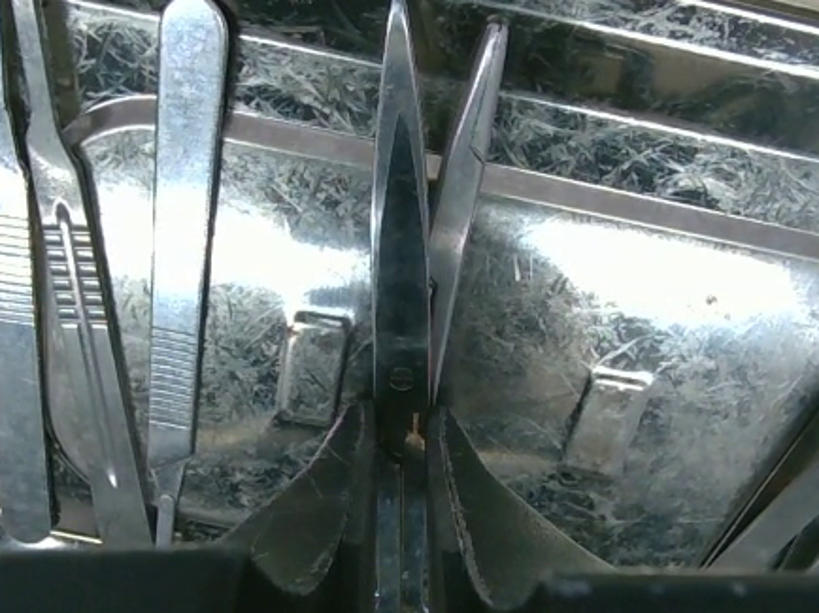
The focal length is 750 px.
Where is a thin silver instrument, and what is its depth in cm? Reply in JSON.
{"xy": [195, 40], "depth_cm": 11.9}
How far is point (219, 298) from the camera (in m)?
0.141
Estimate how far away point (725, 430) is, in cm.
15.0
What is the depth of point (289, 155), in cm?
12.8
